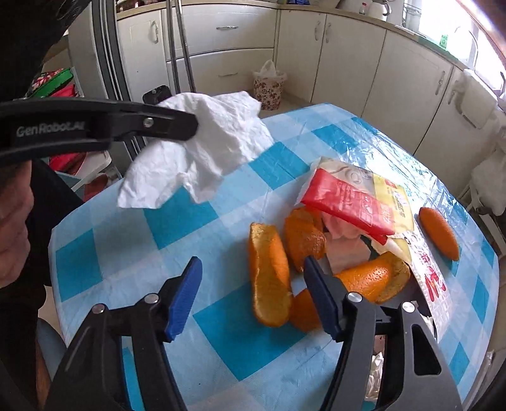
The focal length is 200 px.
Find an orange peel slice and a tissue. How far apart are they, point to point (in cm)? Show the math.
Orange peel slice: at (269, 278), depth ≈ 11.4 cm
Tissue: at (209, 145), depth ≈ 11.9 cm
Gap across the image ≈ 9.2 cm
Depth gap = 11.9 - 11.4 = 0.5 cm
Distance = √(gap across the image² + depth gap²) = √(9.2² + 0.5²) = 9.2 cm
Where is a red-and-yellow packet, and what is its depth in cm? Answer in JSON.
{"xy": [357, 202], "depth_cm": 13.6}
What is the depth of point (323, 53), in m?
0.804
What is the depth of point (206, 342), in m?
0.103
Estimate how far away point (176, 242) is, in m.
0.142
